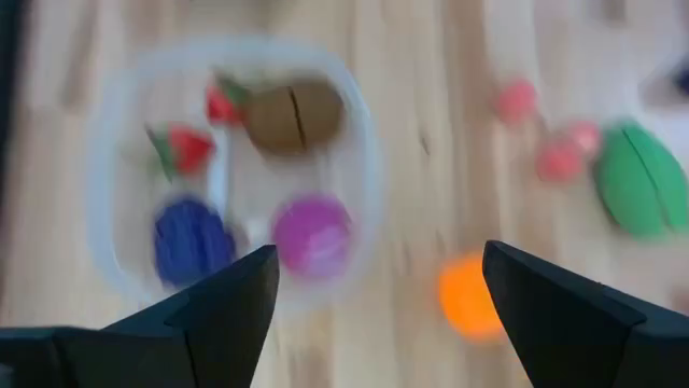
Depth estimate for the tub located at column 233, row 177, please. 0.250 m
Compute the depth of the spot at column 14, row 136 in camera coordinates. 0.244 m
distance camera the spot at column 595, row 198 0.276 m
